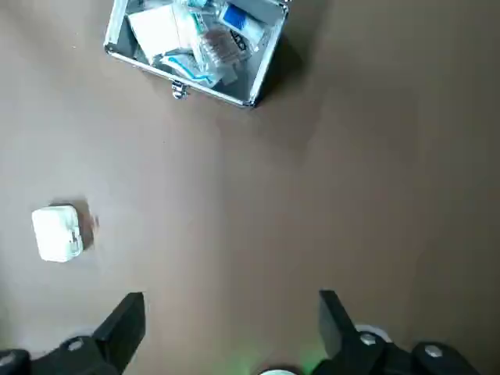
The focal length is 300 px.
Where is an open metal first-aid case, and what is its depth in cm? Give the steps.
Pixel: (194, 46)
Opposite edges: (108, 53), (273, 53)
Apparent size = 273 − 108 = 165 px
Physical size ≈ 25.8 cm
Distance from the camera = focal length × physical size / apparent size = 300 × 25.8 / 165 = 46.9 cm
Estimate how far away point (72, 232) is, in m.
0.63
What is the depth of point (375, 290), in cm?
67.3
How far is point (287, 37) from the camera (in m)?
0.57
